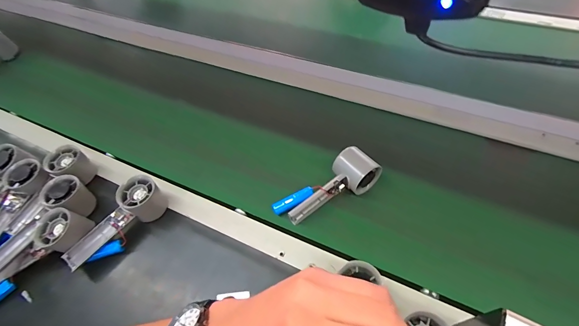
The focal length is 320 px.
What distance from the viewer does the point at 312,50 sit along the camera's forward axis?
1.673 metres

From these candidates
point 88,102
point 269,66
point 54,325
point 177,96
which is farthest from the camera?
point 269,66

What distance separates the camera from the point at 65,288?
1.471 feet

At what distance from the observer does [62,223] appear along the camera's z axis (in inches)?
17.72

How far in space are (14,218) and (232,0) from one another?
1322 millimetres

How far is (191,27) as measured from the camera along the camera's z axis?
60.82 inches

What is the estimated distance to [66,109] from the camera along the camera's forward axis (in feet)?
3.399

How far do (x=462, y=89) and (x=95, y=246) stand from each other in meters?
1.214

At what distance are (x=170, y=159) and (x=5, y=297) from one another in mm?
1175

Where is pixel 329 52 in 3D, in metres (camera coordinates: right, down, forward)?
(0.208, -0.580, 1.654)

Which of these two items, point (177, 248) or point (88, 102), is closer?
point (177, 248)

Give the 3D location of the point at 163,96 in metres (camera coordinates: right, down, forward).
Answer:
(-0.561, -0.298, 1.408)

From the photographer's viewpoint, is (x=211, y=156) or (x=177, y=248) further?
(x=211, y=156)

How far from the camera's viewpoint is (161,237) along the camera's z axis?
0.491 metres

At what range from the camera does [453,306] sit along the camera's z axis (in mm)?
406

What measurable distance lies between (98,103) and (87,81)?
94 millimetres

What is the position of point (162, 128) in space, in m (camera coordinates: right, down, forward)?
(-0.592, -0.162, 1.469)

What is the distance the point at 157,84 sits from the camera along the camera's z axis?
135.7cm

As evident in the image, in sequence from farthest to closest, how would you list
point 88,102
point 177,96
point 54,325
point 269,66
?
1. point 269,66
2. point 177,96
3. point 88,102
4. point 54,325

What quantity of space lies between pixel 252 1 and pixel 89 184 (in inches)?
49.64

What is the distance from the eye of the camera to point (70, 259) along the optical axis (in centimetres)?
44.7

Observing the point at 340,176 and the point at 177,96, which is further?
the point at 177,96

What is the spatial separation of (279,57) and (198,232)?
1.324 m
